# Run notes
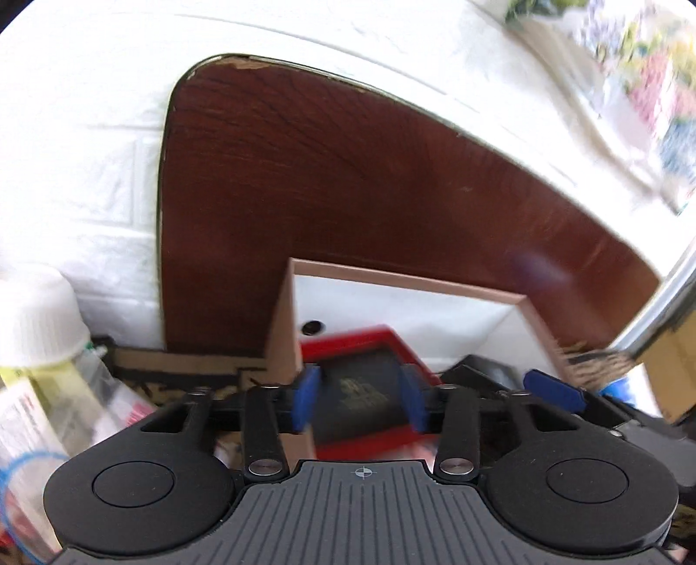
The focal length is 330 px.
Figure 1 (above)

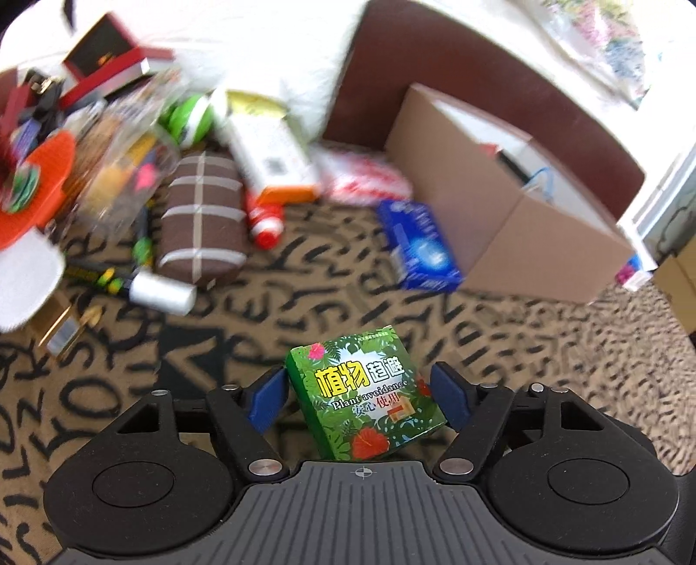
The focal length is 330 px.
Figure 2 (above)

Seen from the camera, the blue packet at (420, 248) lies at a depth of 29 centimetres.
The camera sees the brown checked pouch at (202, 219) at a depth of 20 centimetres.
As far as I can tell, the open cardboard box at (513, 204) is 23 centimetres from the camera.
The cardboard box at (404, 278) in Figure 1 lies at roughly 27 centimetres from the camera.
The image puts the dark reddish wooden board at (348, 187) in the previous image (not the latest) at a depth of 21 centimetres.
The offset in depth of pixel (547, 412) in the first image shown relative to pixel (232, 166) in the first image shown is -10 centimetres.
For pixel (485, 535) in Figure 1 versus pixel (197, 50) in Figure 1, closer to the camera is pixel (485, 535) in Figure 1.
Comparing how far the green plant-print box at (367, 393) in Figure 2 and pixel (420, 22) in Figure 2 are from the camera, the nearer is the green plant-print box at (367, 393) in Figure 2.
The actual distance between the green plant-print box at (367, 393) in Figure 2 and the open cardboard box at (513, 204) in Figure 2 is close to 19 centimetres.
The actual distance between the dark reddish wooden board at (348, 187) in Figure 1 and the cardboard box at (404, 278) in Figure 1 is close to 10 centimetres.
